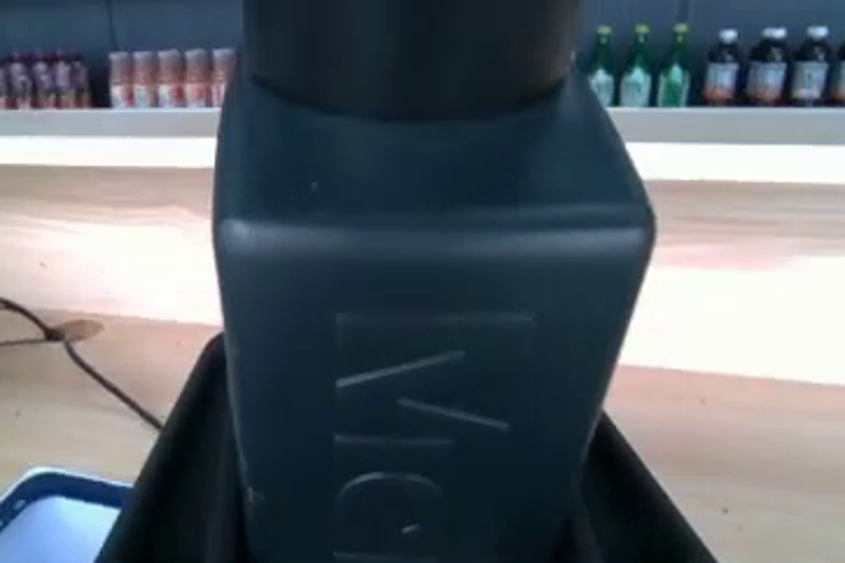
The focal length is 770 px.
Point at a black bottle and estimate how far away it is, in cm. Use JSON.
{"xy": [433, 246], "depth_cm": 5.7}
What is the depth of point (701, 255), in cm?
47.5
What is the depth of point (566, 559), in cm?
8.6
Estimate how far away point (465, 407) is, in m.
0.07
